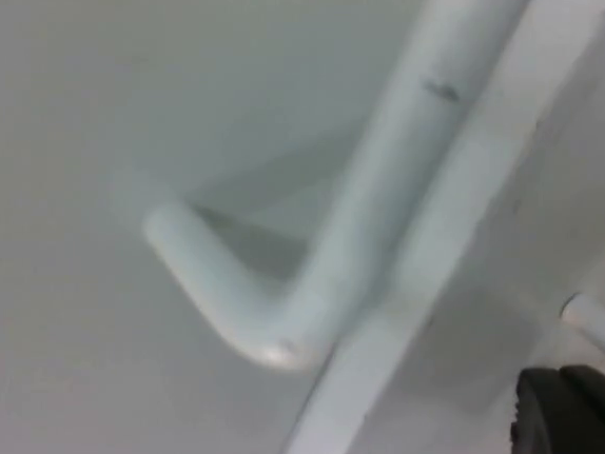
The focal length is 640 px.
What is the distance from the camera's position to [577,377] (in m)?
0.111

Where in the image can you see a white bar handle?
(311, 298)

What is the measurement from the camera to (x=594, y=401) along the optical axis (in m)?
0.101

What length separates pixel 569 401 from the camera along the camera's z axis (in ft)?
0.331

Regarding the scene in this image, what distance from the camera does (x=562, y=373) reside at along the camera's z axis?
113mm

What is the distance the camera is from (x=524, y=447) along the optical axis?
0.373 feet
